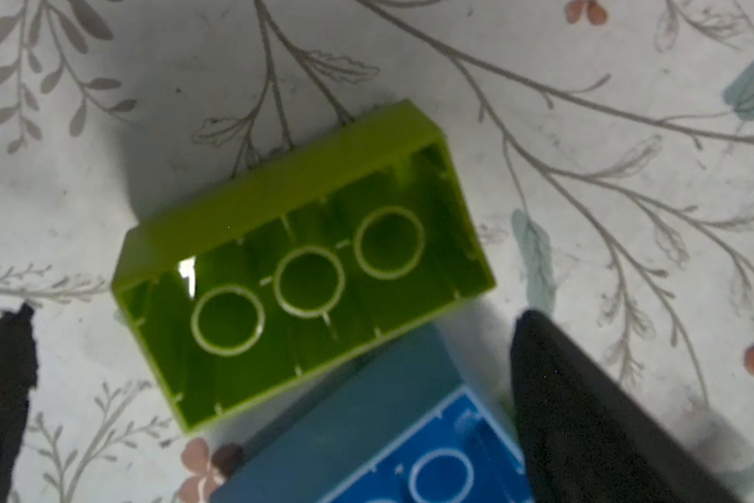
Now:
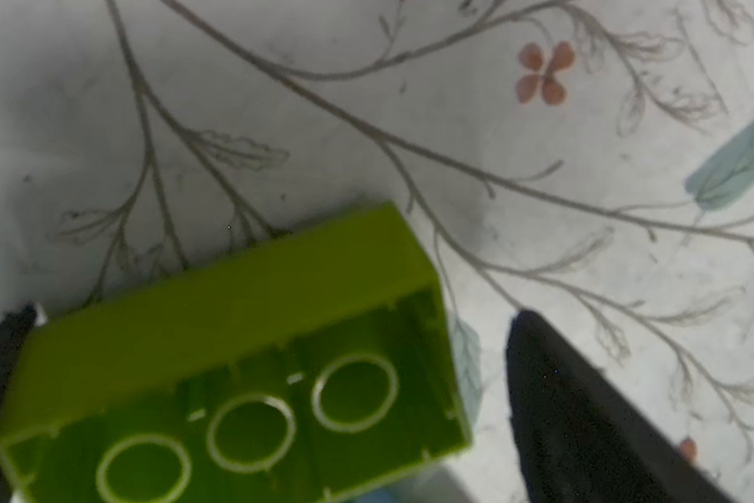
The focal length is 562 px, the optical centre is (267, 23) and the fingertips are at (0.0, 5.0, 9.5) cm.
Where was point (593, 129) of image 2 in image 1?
[635, 46]
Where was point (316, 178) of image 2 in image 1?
[402, 90]
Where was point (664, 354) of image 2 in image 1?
[721, 259]
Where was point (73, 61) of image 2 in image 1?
out of view
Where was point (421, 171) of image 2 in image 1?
[489, 84]
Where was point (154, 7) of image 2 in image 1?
out of view
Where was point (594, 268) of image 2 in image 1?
[647, 173]
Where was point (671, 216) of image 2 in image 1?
[713, 125]
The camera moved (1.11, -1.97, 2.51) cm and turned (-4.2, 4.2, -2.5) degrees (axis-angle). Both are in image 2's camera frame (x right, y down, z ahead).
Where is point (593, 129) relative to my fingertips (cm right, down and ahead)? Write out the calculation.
In image 1: (635, 46)
Lens distortion: small
Without the rotation = (635, 46) rotated by (4.2, -4.2, 2.5) degrees = (578, 19)
Parallax in y = 19 - 129 = -110 px
Pixels from centre = 19 - 23 = -4 px
Depth = (focal length · move down - pixels from centre · move ahead) / parallax = (562 · (-1.97) - (-4) · 2.51) / (-110) = (-1107.14 - (-10.04)) / (-110) = -1097.1 / (-110) = 10.0 cm
Right of the camera = (x - centre x) · depth / focal length = (593 - 267) · 10.0 / 562 = 5.8 cm
Down from the camera = (y - centre y) · depth / focal length = (129 - 23) · 10.0 / 562 = 1.9 cm
From the fingertips = (right, down, depth) - fingertips = (5.8, 1.9, 10.0) - (0.0, 5.0, 9.5) = (5.8, -3.1, 0.5) cm
Between the fingers? no
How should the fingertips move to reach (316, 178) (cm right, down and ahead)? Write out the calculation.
In image 1: (402, 90)
Lens distortion: small
Without the rotation = (402, 90) rotated by (4.2, -4.2, 2.5) degrees = (356, 53)
Parallax in y = 53 - 178 = -125 px
Pixels from centre = 53 - 23 = 30 px
Depth = (focal length · move down - pixels from centre · move ahead) / parallax = (562 · (-1.97) - 30 · 2.51) / (-125) = (-1107.14 - 75.3) / (-125) = -1182.44 / (-125) = 9.5 cm
Right of the camera = (x - centre x) · depth / focal length = (316 - 267) · 9.5 / 562 = 0.8 cm
Down from the camera = (y - centre y) · depth / focal length = (178 - 23) · 9.5 / 562 = 2.6 cm
From the fingertips = (right, down, depth) - fingertips = (0.8, 2.6, 9.5) - (0.0, 5.0, 9.5) = (0.8, -2.4, 0.0) cm
Between the fingers? no
